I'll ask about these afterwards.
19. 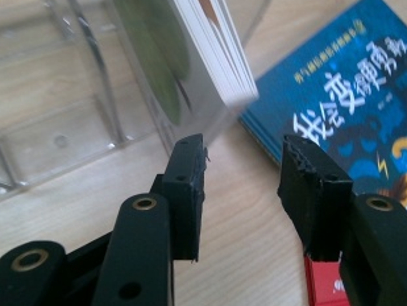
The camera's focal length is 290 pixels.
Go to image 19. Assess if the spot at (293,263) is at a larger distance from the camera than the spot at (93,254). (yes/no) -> Yes
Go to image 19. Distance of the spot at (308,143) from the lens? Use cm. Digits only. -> 9.8
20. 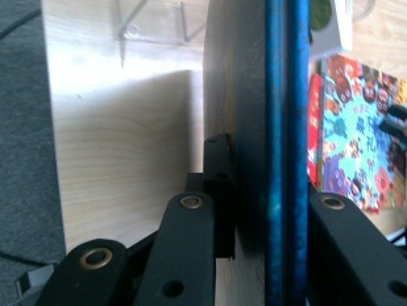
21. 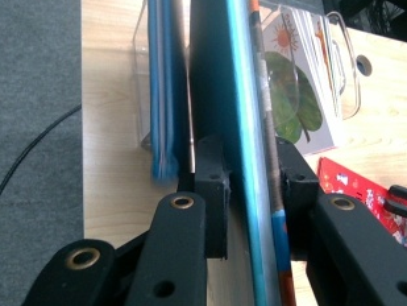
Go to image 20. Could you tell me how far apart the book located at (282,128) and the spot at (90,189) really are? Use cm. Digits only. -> 27.4
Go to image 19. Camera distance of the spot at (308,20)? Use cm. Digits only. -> 30.1
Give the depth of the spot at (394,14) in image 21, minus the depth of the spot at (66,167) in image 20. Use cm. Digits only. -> 133.8
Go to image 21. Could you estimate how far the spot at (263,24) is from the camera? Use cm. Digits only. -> 37.7
